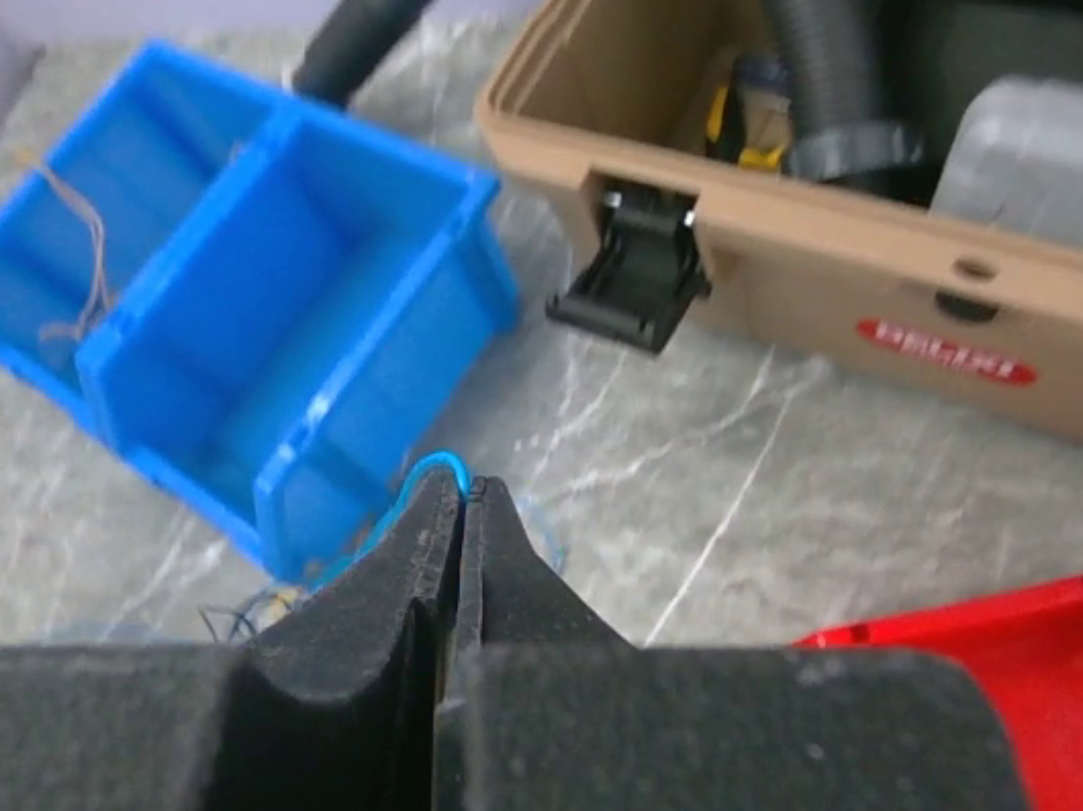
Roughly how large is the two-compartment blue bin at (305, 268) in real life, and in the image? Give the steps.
Real size ≈ 24.2 cm
Edge pixels: (119, 451), (368, 125)
Size in pixels = √((368 - 119)² + (451 - 125)²) = 410 px
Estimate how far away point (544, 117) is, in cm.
43.6
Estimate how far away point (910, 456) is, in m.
0.455
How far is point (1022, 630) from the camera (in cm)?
36.5
